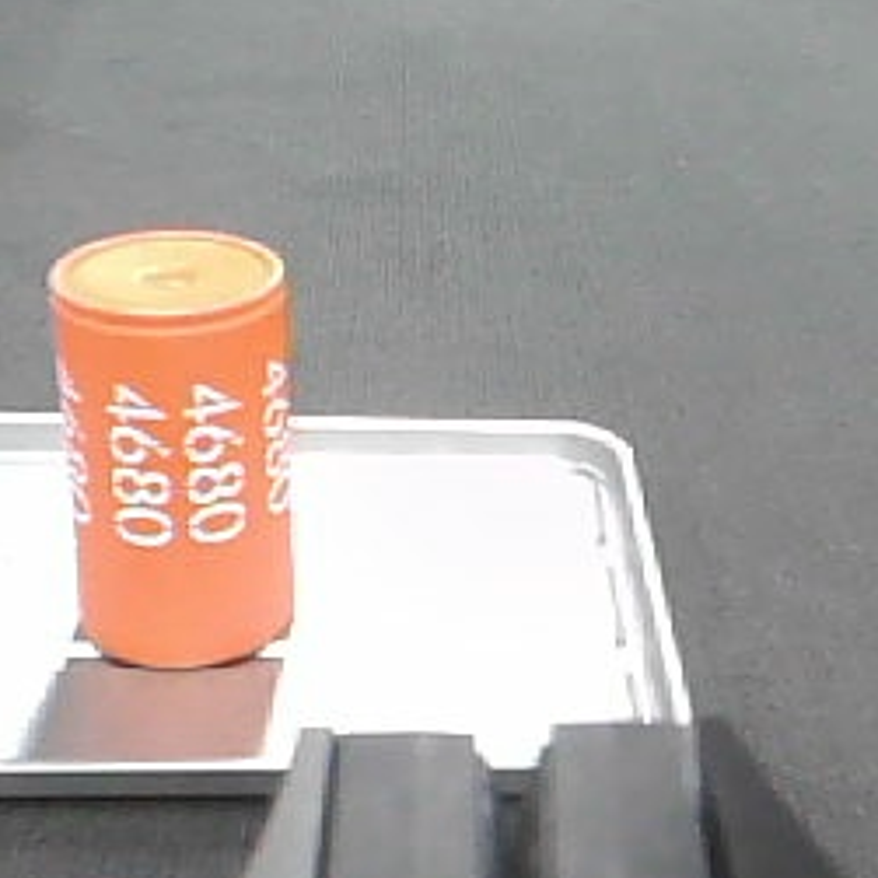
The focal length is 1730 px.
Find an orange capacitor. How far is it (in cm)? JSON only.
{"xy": [169, 320], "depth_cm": 32.9}
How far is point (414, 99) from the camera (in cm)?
73.6
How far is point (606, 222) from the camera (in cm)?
61.5
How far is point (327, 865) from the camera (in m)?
0.10
